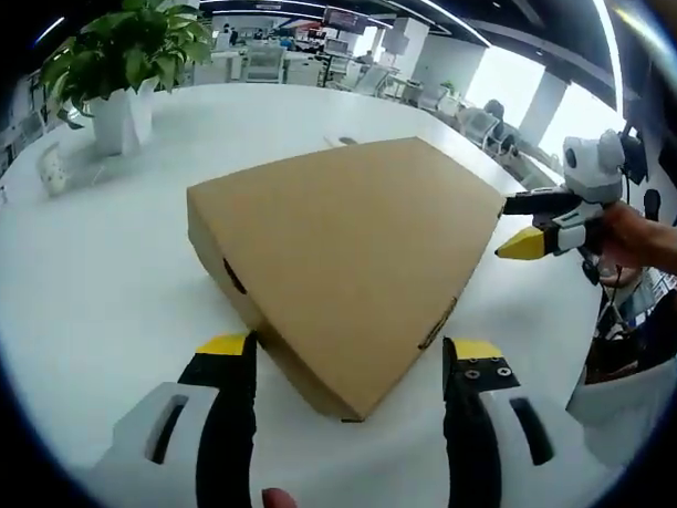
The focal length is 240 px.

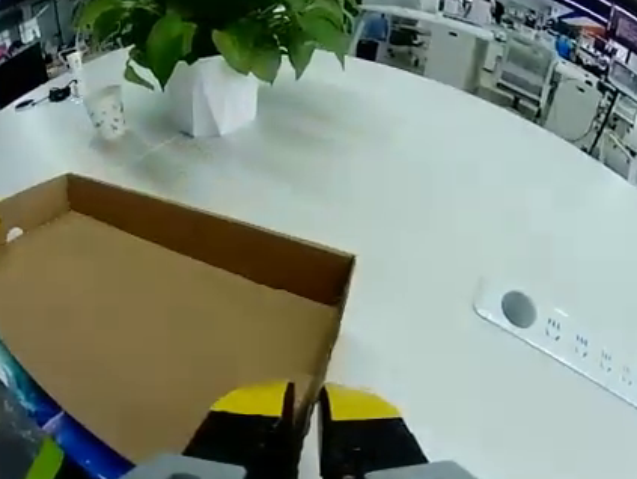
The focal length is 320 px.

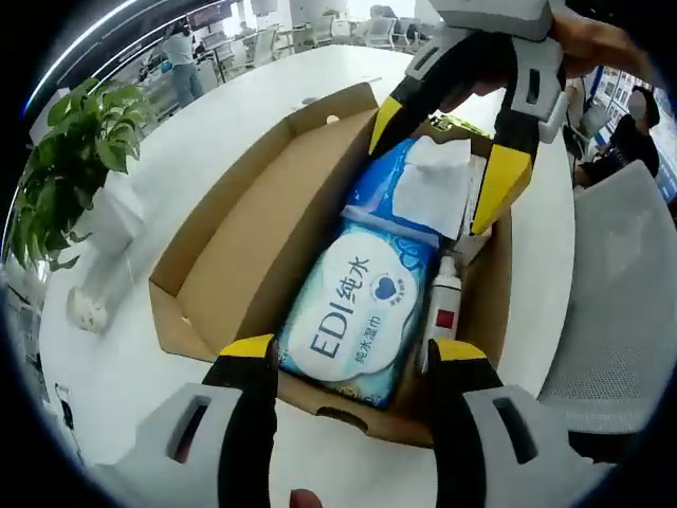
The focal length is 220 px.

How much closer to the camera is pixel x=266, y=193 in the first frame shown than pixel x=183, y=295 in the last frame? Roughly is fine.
2 inches
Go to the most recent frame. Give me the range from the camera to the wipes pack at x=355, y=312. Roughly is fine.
6 inches
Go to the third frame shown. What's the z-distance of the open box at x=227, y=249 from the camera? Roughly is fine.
7 inches
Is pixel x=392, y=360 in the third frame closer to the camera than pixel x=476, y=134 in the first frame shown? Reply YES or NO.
YES
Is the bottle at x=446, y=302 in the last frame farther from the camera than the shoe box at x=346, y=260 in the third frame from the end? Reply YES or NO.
YES
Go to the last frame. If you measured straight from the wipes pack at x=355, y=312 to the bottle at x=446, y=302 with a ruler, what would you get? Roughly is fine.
3 inches
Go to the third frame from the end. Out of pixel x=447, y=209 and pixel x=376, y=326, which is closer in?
Pixel x=376, y=326
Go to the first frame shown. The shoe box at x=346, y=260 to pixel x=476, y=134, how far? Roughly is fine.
135 inches
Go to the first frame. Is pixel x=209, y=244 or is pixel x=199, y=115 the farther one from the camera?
Pixel x=199, y=115
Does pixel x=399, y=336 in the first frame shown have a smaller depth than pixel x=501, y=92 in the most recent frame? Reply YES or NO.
YES
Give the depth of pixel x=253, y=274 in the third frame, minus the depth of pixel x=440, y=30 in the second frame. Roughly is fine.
-82 inches
